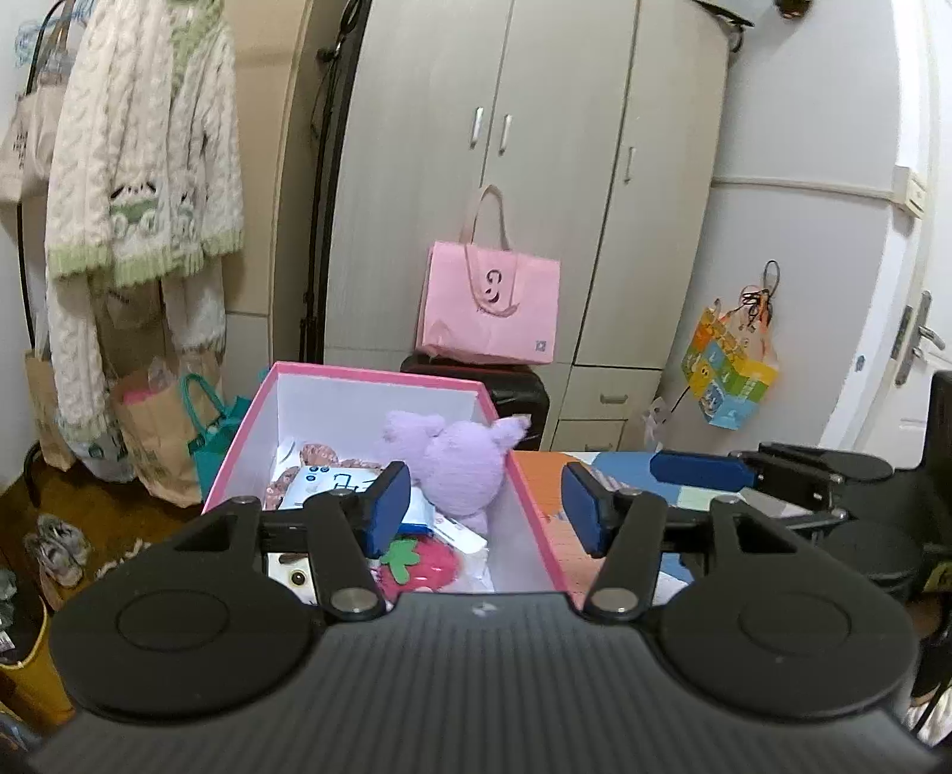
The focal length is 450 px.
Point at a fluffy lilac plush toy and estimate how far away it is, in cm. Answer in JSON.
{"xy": [459, 465], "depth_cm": 32.0}
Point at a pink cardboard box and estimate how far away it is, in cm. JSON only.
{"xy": [534, 526], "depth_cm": 26.8}
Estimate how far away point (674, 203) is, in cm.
114.6
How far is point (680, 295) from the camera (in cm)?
127.5
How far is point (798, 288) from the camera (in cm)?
84.0
